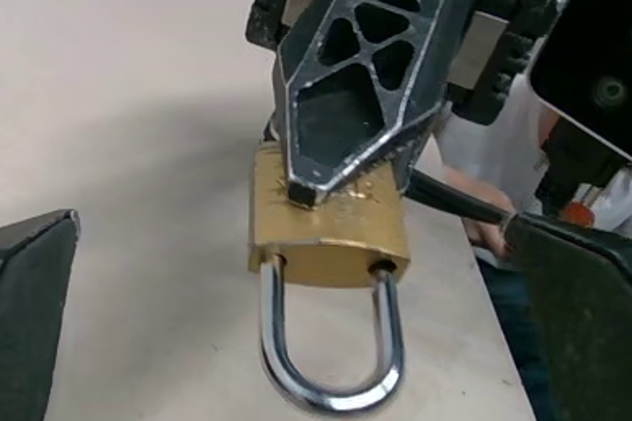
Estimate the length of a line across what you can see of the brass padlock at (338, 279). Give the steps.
True size ≈ 2.1 cm
Edge pixels: (262, 279), (396, 279)
Apparent size = 396 - 262 = 134 px
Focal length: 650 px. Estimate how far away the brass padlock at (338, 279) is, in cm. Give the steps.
Depth = focal length × true size / apparent size = 650 × 2.1 / 134 = 10.2 cm
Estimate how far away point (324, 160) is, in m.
0.100
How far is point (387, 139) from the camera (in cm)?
10.2
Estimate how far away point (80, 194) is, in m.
0.254
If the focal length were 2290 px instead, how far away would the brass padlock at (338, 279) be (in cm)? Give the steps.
Depth = focal length × true size / apparent size = 2290 × 2.1 / 134 = 35.9 cm
